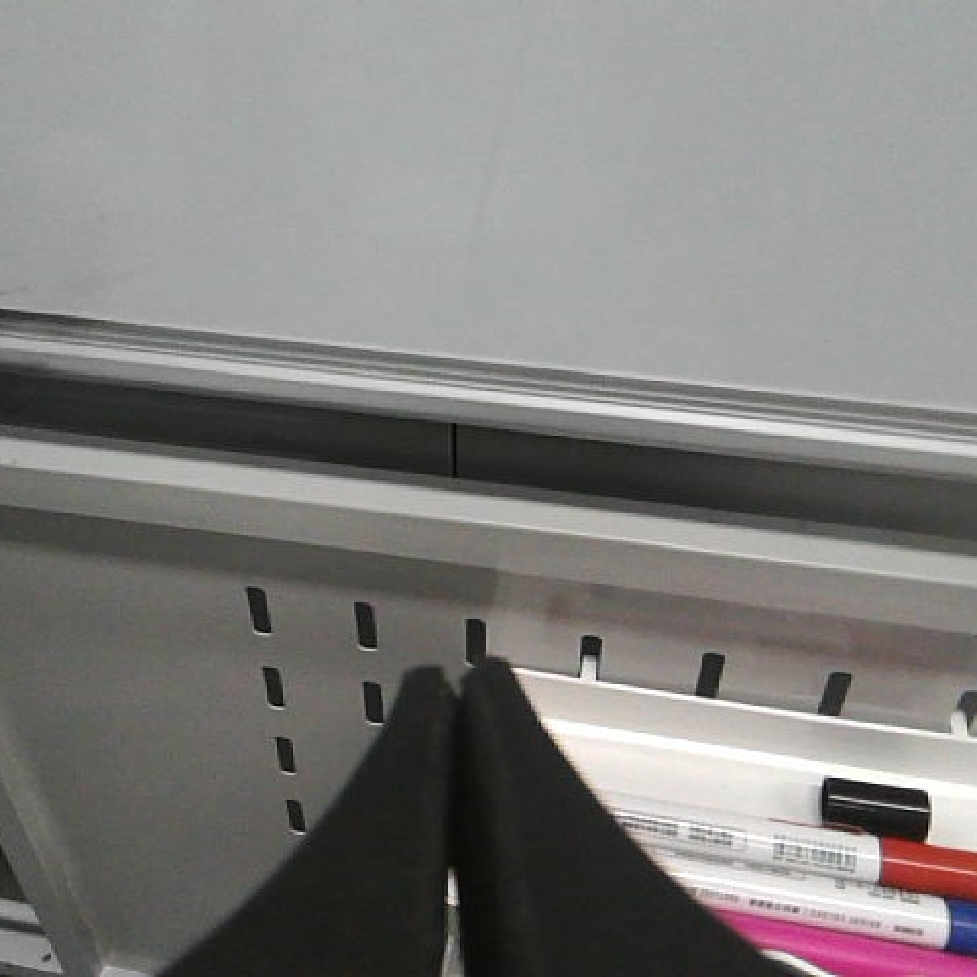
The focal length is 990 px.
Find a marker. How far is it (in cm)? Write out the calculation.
Location: (778, 894)
Endpoints: (854, 933), (863, 883)
Apparent span = sqrt((863 - 854)^2 + (933 - 883)^2) = 51 px
Actual span: about 1.5 cm
Distance = focal length * actual span / apparent span = 990 * 1.5 / 51 = 29.1 cm
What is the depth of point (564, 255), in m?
0.247
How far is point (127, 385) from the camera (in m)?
0.299
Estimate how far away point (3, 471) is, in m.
0.324
